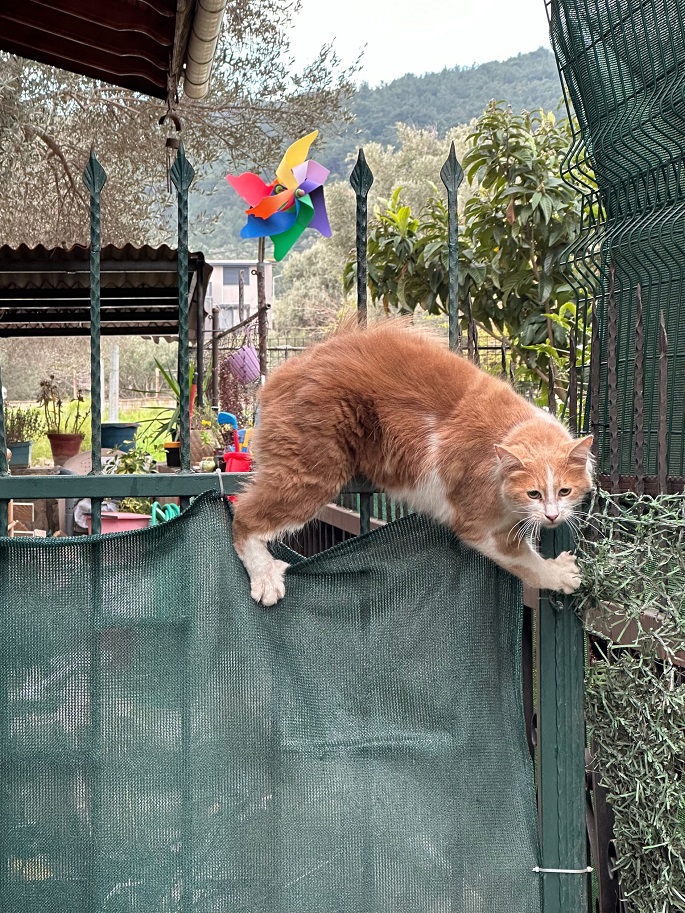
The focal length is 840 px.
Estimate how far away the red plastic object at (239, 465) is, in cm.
325.8
